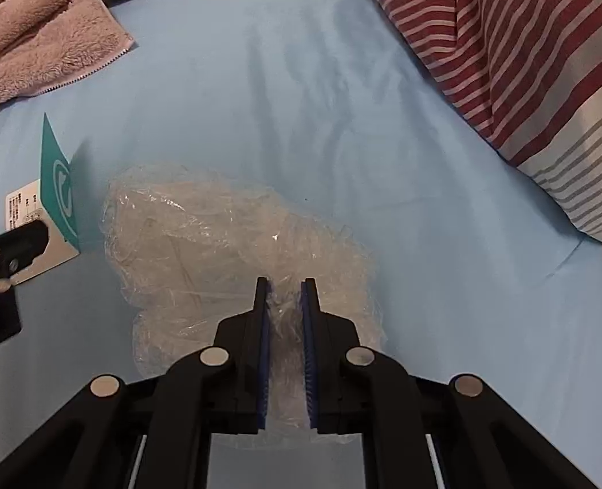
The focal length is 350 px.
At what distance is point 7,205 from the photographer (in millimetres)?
216

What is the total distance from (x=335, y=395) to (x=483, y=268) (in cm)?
18.3

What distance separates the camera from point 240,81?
27.6 cm

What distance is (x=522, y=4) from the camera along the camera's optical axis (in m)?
0.150

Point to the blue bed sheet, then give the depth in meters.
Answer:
(342,90), 0.275 meters

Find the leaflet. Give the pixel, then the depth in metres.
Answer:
(55,199), 0.182 metres

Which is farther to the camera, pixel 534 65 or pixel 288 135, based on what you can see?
pixel 288 135

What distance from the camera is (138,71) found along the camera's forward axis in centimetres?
28.3

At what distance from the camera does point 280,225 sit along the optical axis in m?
0.137

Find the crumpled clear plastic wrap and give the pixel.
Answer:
(227, 245)

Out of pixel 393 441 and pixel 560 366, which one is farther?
pixel 560 366

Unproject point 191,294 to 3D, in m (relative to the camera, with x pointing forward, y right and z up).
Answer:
(0.123, -0.039, -0.019)

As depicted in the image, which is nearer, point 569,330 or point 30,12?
point 569,330

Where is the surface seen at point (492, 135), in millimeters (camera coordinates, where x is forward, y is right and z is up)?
(245, 156, 83)

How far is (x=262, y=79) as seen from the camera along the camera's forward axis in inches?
10.93

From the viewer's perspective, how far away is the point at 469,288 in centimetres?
20.7

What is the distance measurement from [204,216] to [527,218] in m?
0.231

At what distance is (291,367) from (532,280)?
18.7 cm

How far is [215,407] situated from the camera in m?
0.065

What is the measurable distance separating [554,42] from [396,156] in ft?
0.466
